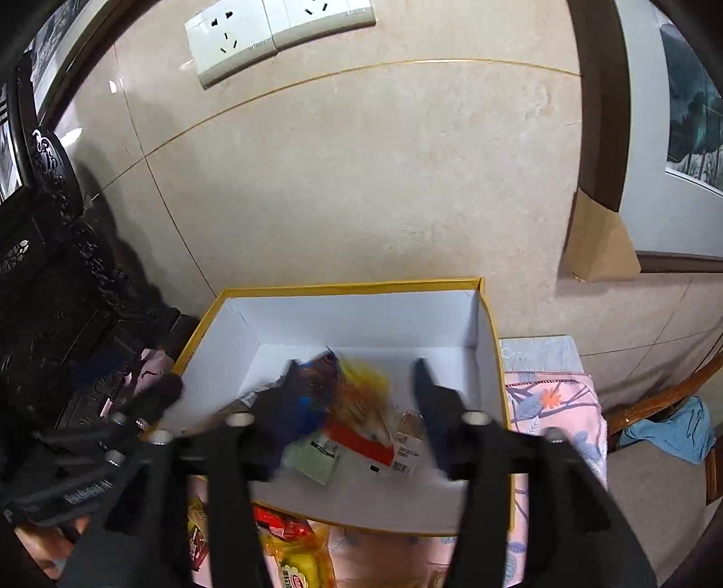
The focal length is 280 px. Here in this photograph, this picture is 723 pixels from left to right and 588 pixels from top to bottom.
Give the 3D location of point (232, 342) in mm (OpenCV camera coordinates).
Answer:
(-173, 63, 352)

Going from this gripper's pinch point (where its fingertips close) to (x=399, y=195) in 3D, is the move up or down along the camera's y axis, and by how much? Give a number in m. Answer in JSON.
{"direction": "up", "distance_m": 0.130}

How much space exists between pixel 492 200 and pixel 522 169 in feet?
0.141

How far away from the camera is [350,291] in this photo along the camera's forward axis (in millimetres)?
301

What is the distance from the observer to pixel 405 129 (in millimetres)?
200

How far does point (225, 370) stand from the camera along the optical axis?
332 millimetres

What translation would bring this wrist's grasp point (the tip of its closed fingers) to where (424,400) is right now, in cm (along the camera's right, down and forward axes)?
(2.1, -0.1, -4.1)

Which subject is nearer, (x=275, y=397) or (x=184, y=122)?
(x=275, y=397)

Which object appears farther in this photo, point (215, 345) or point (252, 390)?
point (252, 390)

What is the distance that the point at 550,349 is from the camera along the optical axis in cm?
30.8

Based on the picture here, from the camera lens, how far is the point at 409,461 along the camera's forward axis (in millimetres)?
247

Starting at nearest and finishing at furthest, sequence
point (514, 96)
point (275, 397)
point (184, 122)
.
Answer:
point (275, 397) → point (514, 96) → point (184, 122)

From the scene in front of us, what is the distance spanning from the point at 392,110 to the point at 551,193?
164mm

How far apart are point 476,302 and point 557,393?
0.156 metres

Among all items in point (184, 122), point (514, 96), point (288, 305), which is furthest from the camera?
point (288, 305)

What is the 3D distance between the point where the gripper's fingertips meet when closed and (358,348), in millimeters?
243

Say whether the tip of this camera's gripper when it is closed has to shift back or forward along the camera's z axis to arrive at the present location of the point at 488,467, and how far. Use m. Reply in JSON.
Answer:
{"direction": "back", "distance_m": 0.078}

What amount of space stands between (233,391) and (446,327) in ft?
0.962

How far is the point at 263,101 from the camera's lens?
195mm

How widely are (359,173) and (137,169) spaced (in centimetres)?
29.8

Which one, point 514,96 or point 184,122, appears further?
point 184,122

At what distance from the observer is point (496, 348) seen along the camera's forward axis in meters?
0.201

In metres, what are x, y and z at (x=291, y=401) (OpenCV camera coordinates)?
(-0.025, 0.039, 0.096)

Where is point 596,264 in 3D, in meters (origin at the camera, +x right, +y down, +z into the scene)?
(0.224, -0.030, 0.190)

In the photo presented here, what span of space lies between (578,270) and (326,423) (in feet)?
1.020

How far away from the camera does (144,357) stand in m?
0.428

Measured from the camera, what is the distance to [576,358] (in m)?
0.285
